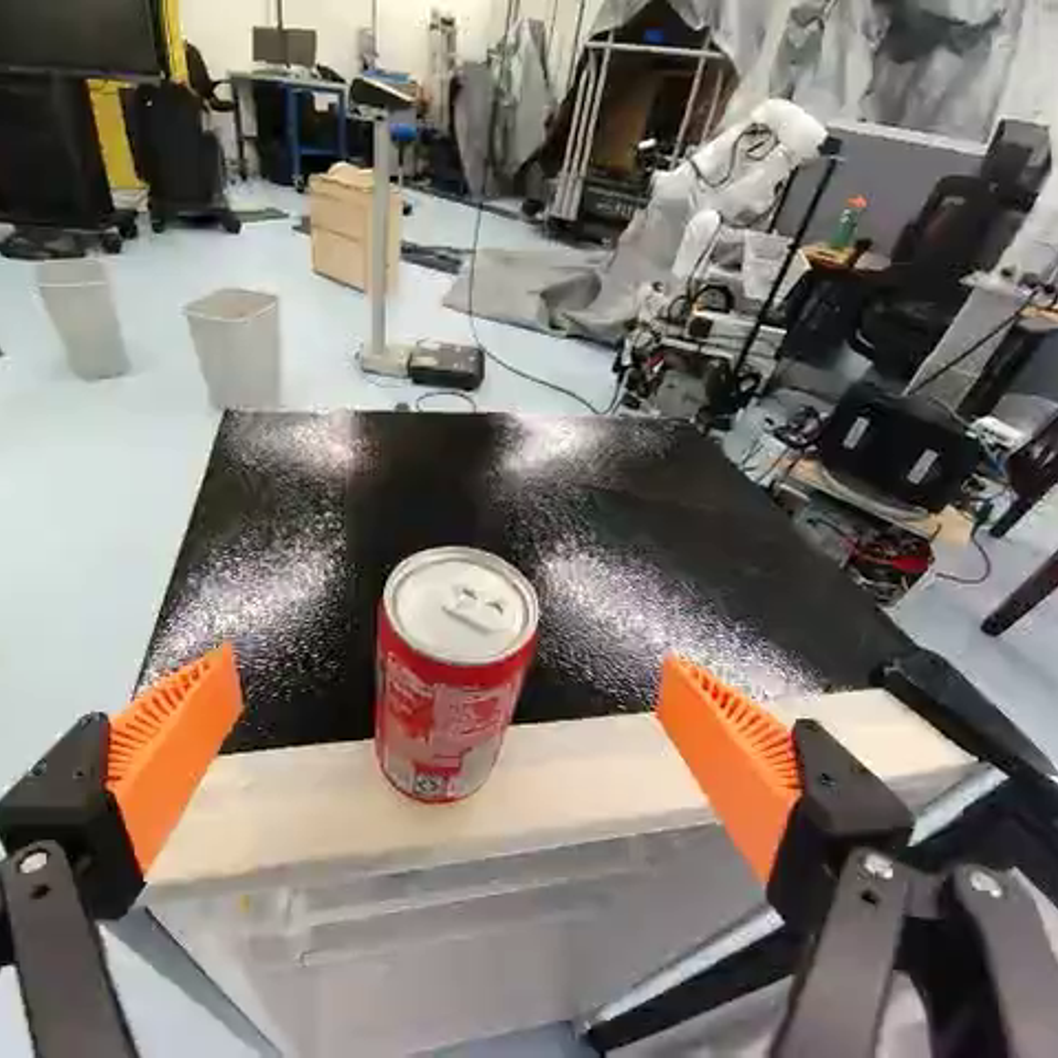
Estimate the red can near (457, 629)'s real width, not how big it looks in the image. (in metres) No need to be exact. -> 0.05 metres wide.
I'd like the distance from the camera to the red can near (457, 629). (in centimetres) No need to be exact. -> Estimated at 17 centimetres.
